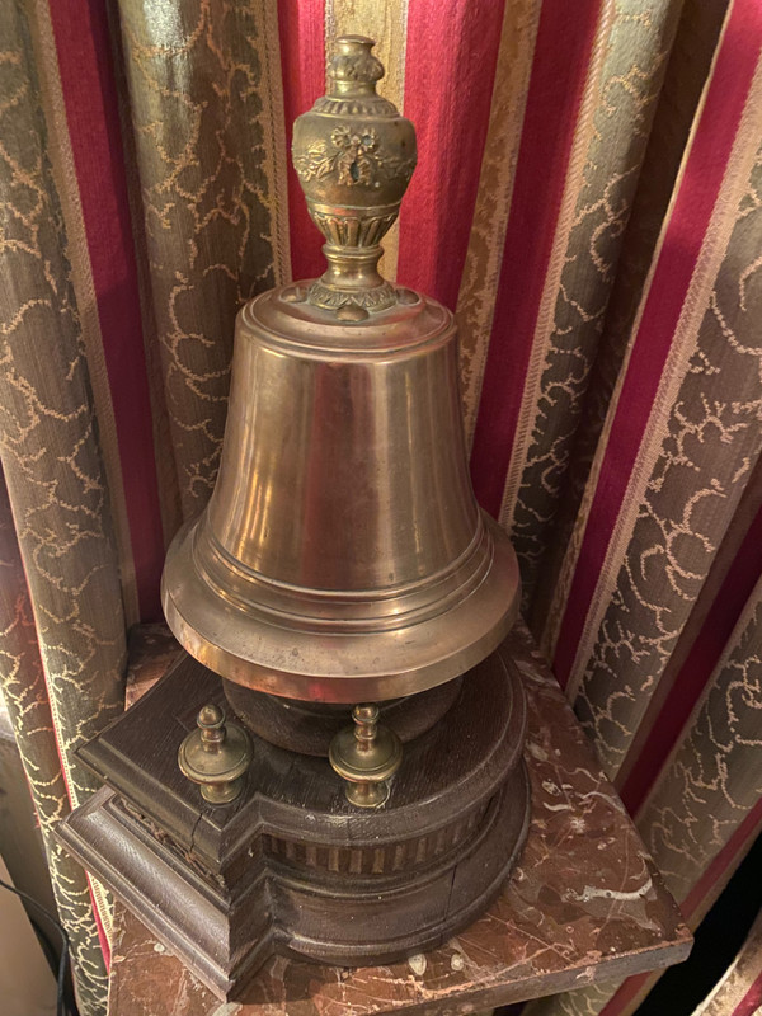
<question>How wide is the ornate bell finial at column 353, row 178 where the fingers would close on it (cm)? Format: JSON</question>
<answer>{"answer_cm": 5.5}</answer>
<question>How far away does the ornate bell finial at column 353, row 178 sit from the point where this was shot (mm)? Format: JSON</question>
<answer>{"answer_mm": 500}</answer>
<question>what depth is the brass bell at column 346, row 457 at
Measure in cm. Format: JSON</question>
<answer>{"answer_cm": 53.2}</answer>
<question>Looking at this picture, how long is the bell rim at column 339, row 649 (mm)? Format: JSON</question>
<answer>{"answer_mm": 185}</answer>
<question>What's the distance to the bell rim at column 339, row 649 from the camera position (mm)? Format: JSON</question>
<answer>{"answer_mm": 549}</answer>
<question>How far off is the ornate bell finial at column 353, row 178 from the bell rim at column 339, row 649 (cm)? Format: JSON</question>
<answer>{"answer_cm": 24.8}</answer>
